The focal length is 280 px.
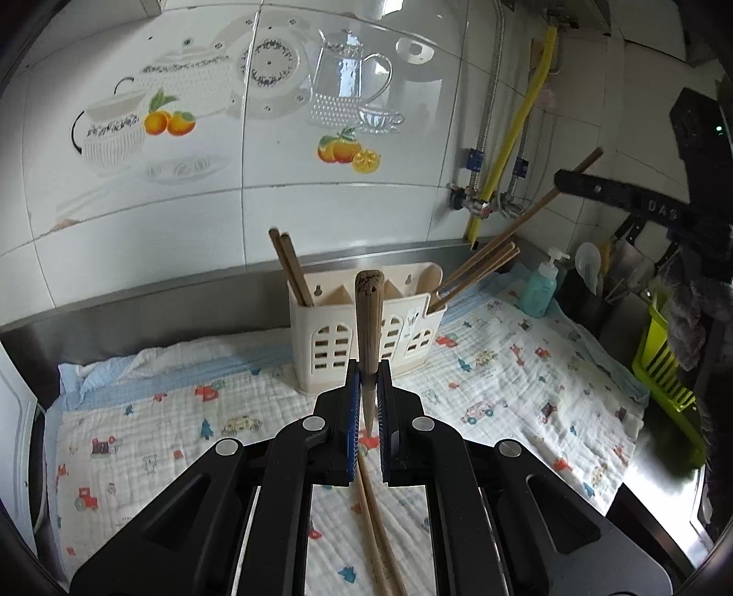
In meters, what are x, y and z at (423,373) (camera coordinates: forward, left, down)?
(0.400, -0.079, 0.113)

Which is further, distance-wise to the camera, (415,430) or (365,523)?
(365,523)

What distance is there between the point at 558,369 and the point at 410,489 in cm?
35.7

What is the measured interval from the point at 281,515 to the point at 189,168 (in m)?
0.35

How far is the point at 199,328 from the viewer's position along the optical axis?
348 mm

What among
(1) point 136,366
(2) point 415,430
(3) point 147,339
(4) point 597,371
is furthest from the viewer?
(4) point 597,371

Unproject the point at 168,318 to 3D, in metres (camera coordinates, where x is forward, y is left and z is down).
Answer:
(0.314, 0.275, 0.030)

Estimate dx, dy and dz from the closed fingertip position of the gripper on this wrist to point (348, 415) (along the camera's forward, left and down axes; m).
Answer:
(-0.043, 0.007, 0.004)

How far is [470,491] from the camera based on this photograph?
5.3 centimetres

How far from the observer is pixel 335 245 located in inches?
17.07

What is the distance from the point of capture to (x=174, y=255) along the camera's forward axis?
0.30 metres

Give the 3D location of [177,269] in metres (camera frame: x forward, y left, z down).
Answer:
(0.316, 0.258, -0.036)

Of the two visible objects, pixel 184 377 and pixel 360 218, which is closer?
pixel 184 377

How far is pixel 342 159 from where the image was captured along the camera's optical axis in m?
0.36

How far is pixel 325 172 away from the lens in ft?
1.17

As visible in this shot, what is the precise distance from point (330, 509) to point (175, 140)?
1.420 ft

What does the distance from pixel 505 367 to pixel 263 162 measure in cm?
47.3

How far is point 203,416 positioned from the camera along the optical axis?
27.9 cm

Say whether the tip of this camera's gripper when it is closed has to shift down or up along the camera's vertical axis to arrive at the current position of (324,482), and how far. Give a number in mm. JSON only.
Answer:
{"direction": "down", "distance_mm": 18}

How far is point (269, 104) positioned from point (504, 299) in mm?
607

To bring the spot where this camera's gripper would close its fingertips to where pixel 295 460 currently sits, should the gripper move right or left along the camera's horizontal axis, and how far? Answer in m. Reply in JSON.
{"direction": "left", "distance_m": 0.020}

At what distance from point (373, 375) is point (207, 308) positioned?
315mm

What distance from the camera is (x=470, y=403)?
0.36 m

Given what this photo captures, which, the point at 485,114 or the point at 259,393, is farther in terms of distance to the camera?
the point at 485,114

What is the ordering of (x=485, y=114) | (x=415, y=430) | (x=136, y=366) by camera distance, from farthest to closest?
(x=485, y=114)
(x=136, y=366)
(x=415, y=430)

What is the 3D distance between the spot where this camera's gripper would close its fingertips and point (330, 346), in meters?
0.18

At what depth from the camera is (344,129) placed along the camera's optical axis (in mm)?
334
